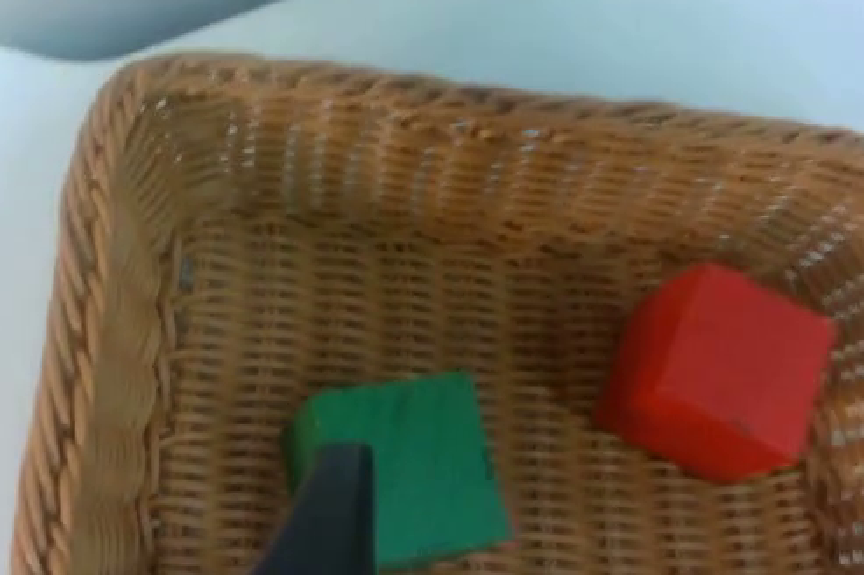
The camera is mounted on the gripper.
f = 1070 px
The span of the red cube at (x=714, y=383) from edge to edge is 64 mm.
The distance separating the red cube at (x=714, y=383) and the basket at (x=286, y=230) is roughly 148 mm.
